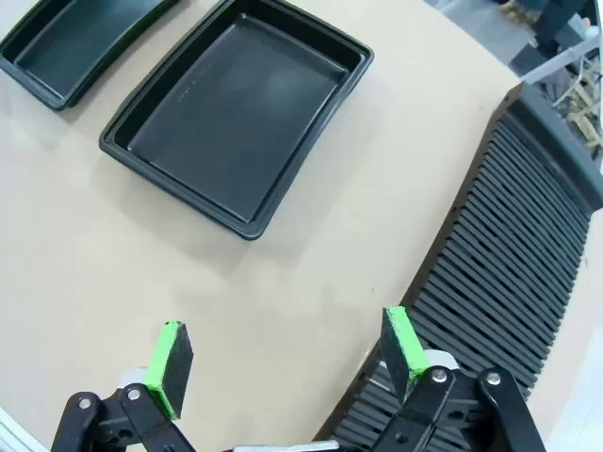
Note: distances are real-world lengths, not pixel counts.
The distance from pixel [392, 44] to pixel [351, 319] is 26 cm.
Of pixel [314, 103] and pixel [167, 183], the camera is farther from pixel [314, 103].
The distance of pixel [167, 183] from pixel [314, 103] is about 14 cm.
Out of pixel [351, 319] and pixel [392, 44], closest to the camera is pixel [351, 319].
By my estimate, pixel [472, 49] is 32 cm from the camera.
